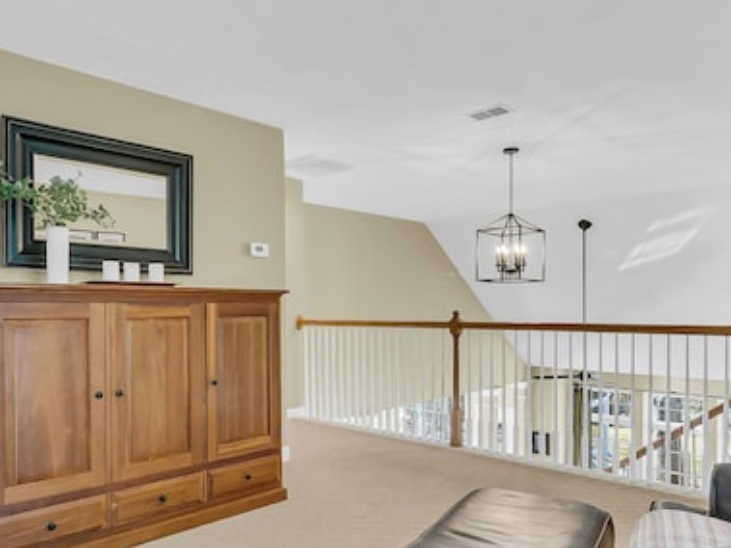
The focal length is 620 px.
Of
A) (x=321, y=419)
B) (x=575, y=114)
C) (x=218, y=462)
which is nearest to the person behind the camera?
(x=218, y=462)

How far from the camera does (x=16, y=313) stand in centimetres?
250

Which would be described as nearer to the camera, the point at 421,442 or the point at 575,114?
the point at 575,114

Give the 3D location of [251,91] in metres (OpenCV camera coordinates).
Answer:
(-0.65, -1.02, 3.56)

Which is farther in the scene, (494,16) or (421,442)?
(421,442)

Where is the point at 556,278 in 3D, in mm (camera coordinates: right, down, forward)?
(2505, 82, 8240)

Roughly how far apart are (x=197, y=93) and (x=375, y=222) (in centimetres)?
424

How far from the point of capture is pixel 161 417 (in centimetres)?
294

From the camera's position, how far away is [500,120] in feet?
13.5

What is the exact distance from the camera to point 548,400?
395 inches

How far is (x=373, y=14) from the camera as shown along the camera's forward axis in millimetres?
2688

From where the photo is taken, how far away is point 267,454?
3.44 m

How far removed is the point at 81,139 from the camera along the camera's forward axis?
10.5ft

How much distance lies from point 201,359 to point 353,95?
173 cm

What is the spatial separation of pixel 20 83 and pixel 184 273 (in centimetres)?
126

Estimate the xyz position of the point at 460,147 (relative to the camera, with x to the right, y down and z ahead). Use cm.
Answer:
(70, -93, 476)

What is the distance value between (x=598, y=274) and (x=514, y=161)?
3.33 metres

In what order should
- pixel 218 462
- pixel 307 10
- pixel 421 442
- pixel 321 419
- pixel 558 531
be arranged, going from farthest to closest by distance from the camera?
pixel 321 419
pixel 421 442
pixel 218 462
pixel 307 10
pixel 558 531

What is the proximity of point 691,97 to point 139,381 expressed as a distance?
11.2ft

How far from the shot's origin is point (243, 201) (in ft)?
13.3

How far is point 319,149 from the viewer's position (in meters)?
4.79

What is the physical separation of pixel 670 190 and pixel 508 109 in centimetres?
328

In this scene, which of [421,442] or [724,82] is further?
[421,442]
